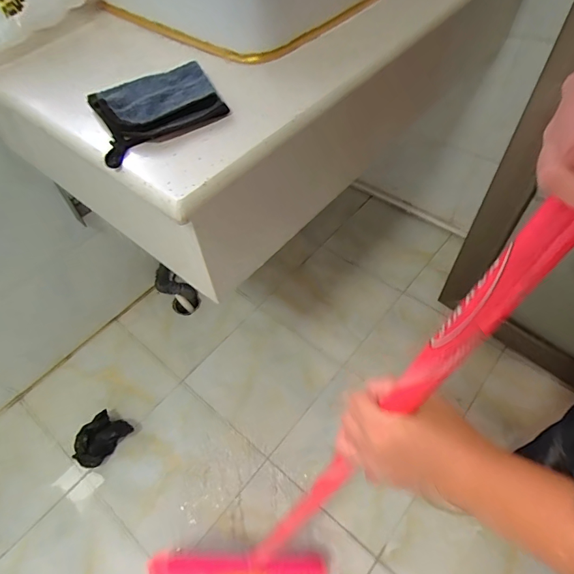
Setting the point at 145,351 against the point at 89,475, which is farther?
the point at 145,351

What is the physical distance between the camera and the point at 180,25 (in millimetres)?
848

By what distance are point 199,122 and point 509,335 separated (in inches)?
43.67

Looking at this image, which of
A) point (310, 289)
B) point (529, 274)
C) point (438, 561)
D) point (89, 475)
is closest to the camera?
point (529, 274)

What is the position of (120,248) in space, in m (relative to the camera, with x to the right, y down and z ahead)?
(-0.410, -0.096, 1.013)

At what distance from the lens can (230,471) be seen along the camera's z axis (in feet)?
3.050

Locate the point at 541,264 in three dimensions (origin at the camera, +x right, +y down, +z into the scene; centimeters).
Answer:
(12.1, -1.1, 19.4)

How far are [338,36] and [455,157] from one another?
0.770 meters

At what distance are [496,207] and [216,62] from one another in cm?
65.6

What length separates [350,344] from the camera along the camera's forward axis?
3.623 ft

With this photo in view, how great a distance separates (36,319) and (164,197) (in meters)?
0.776

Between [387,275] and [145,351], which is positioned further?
[387,275]

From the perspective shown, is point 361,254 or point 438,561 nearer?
point 438,561

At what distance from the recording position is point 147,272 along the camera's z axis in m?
1.123

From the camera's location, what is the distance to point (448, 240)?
1.307m

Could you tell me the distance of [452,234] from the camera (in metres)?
1.324

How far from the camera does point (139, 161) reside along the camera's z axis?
14.99 inches

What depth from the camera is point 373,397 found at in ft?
1.053

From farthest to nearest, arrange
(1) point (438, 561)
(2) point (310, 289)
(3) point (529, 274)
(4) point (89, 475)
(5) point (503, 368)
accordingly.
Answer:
(2) point (310, 289) → (5) point (503, 368) → (4) point (89, 475) → (1) point (438, 561) → (3) point (529, 274)

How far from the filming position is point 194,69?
17.67 inches

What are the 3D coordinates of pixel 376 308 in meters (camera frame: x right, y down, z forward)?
(0.253, 0.060, 1.165)

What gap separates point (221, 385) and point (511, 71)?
3.320 ft

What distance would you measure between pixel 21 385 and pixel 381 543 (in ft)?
2.934
